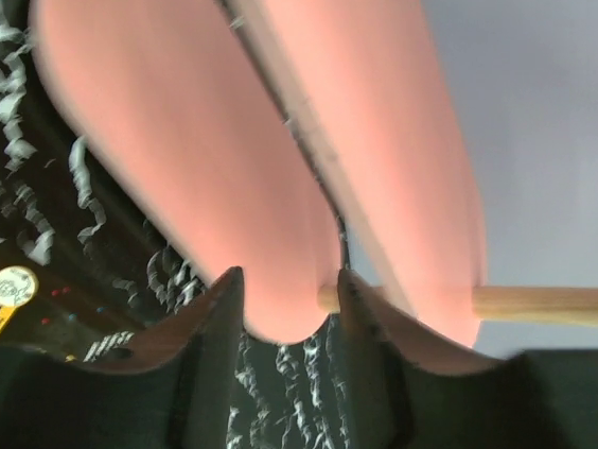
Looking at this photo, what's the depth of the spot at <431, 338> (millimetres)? 87 millimetres.
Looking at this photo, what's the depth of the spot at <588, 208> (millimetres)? 429 millimetres.
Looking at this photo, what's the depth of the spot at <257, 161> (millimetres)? 396 millimetres.
